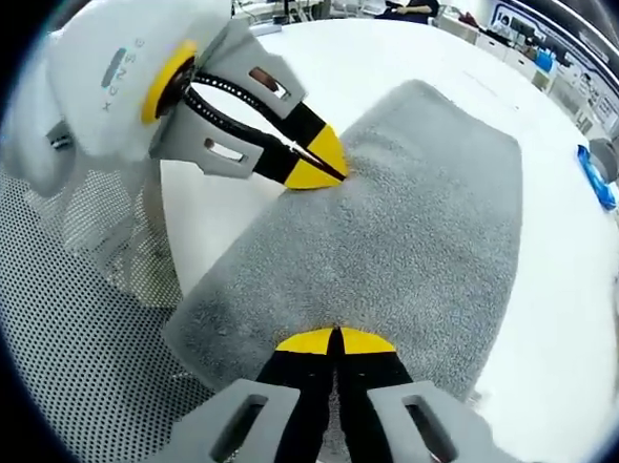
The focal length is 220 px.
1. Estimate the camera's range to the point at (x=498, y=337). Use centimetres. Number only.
10.3
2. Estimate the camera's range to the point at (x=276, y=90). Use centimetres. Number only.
10.4
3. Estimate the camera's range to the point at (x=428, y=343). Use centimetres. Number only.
10.4
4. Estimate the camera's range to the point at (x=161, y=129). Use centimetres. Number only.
8.6
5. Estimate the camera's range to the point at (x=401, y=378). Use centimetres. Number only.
6.0
